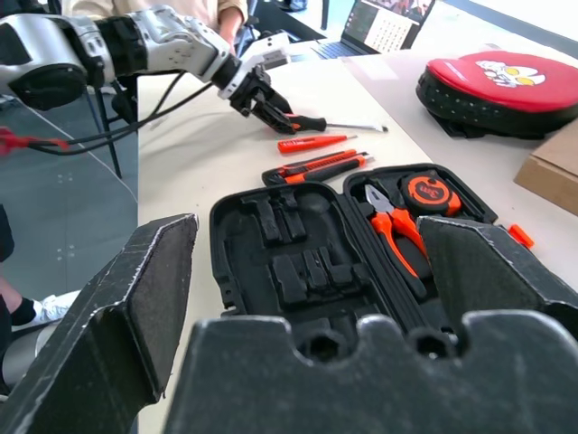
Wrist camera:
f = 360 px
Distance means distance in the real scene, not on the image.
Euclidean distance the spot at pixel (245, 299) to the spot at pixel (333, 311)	3.1 in
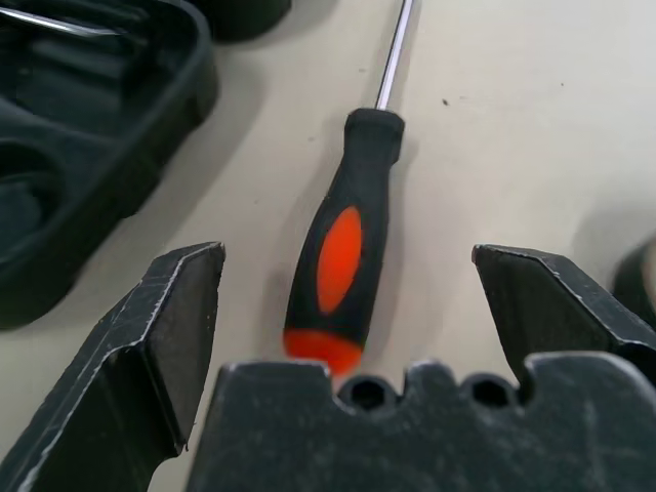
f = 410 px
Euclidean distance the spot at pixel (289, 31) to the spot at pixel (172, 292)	6.8 in
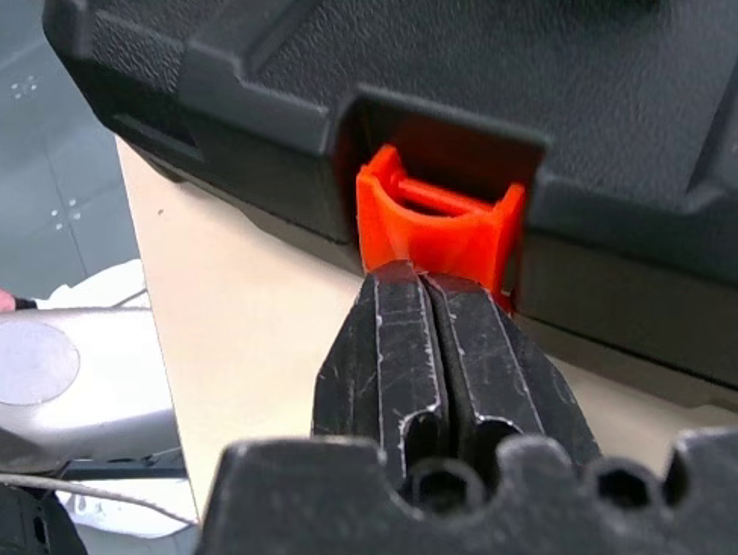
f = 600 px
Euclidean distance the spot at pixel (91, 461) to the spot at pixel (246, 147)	10.7 in
